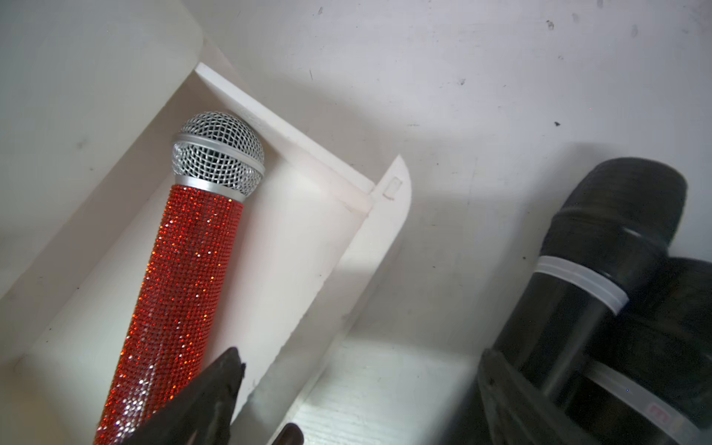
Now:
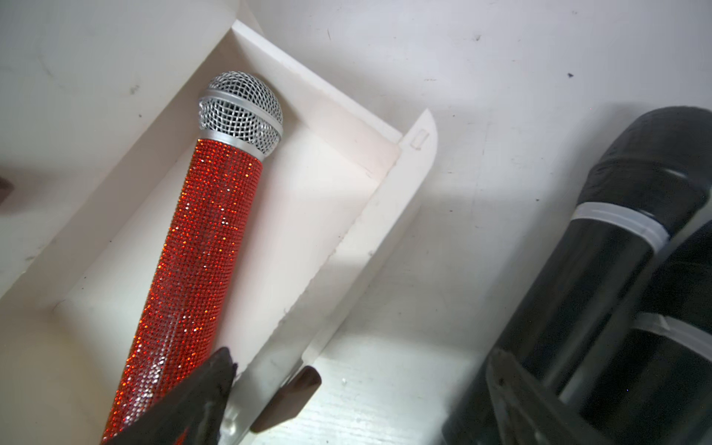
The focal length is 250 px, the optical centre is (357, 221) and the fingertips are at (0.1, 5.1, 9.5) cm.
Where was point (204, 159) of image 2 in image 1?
[180, 207]
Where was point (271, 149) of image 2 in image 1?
[253, 189]
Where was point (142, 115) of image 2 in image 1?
[94, 168]
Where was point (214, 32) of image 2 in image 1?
[176, 75]
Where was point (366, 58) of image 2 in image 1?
[349, 98]
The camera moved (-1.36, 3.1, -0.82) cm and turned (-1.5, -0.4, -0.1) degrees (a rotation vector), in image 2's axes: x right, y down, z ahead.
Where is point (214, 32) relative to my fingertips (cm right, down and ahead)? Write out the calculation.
Match in image 1: (176, 75)
Lens distortion: small
Without the rotation = (176, 75) rotated by (1.5, 0.4, 0.1) degrees = (176, 67)
Parallax in x = 176 - 214 = -38 px
Pixels from centre = 176 - 357 = -181 px
Depth = (focal length · move right - pixels from centre · move ahead) / parallax = (250 · (-1.36) - (-181) · (-0.82)) / (-38) = (-340 - 148.42) / (-38) = -488.42 / (-38) = 12.9 cm
Right of the camera ≈ -7.5 cm
Down from the camera ≈ -9.2 cm
From the fingertips = (right, down, depth) - fingertips = (-7.5, -9.2, 12.9) - (0.1, 5.1, 9.5) = (-7.6, -14.3, 3.4) cm
If I closed now, would that point be between the fingertips? no
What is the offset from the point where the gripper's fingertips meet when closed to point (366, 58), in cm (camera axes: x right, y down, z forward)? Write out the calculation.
Match in image 1: (349, 98)
Lens distortion: small
Without the rotation = (349, 98) rotated by (1.5, 0.4, 0.1) degrees = (351, 90)
Parallax in y = 90 - 58 = 32 px
Pixels from centre = 90 - 221 = -131 px
Depth = (focal length · move down - pixels from centre · move ahead) / parallax = (250 · 3.1 - (-131) · (-0.82)) / 32 = (775 - 107.42) / 32 = 667.58 / 32 = 20.9 cm
Right of the camera ≈ 0.7 cm
Down from the camera ≈ -12.7 cm
From the fingertips = (right, down, depth) - fingertips = (0.7, -12.7, 20.9) - (0.1, 5.1, 9.5) = (0.6, -17.8, 11.4) cm
If I closed now, would that point be between the fingertips? no
